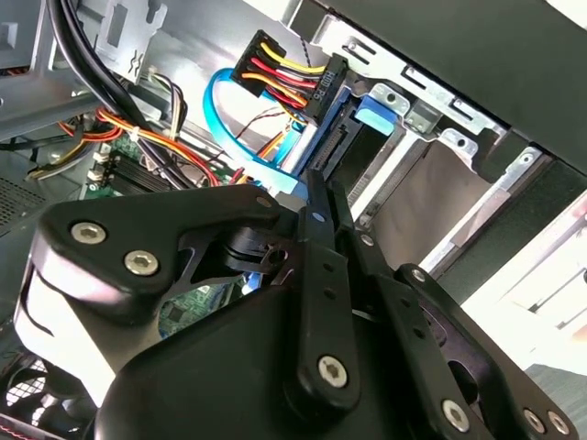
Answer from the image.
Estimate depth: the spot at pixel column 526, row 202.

145mm

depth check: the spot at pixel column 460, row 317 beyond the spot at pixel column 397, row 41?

no

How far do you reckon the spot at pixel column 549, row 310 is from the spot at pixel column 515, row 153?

320mm

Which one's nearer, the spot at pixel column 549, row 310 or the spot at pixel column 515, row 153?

the spot at pixel column 515, row 153

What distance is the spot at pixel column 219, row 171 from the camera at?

335mm

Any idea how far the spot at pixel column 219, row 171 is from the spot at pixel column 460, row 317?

268mm

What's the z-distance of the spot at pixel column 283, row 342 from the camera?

75mm

